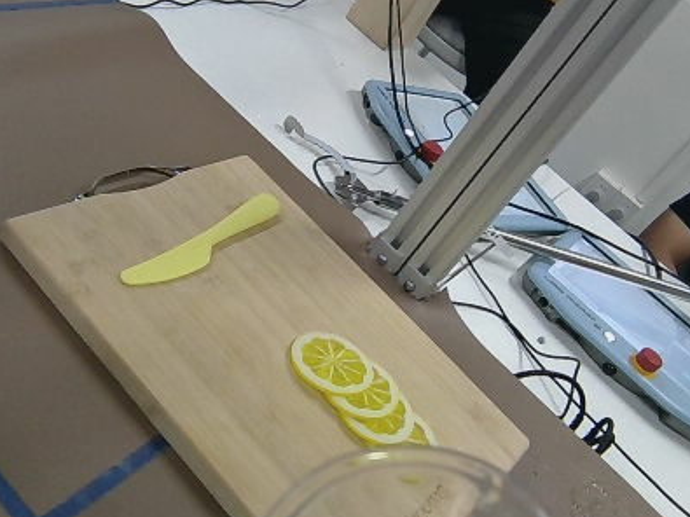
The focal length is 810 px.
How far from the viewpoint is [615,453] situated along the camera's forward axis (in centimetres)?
87.1

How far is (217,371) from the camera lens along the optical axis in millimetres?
506

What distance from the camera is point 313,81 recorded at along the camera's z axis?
112.2cm

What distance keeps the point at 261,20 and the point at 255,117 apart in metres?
0.269

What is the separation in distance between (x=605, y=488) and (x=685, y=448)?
1.162 ft

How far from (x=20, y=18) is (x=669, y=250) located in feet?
3.708

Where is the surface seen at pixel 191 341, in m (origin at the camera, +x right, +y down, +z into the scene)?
(-0.097, 0.052, 0.511)

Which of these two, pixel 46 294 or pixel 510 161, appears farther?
pixel 510 161

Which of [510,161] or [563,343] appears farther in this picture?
[563,343]

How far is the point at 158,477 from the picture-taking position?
0.455 m

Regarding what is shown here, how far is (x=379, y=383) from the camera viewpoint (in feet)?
1.829

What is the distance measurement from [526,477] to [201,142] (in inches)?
15.05

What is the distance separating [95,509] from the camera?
42.3 cm

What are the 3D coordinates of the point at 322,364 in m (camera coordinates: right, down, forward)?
(-0.015, 0.071, 0.548)

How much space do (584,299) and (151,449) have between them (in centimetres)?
68.4

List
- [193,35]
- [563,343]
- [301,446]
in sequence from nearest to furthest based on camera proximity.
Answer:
[301,446] → [563,343] → [193,35]

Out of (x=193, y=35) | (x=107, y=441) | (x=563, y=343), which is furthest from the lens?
(x=193, y=35)

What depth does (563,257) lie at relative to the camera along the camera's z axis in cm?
102.5

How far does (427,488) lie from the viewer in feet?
1.056

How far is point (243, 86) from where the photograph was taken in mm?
1019

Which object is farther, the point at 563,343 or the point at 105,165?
the point at 563,343

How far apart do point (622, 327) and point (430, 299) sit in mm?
421

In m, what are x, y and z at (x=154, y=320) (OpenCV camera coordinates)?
(-0.120, 0.039, 0.509)
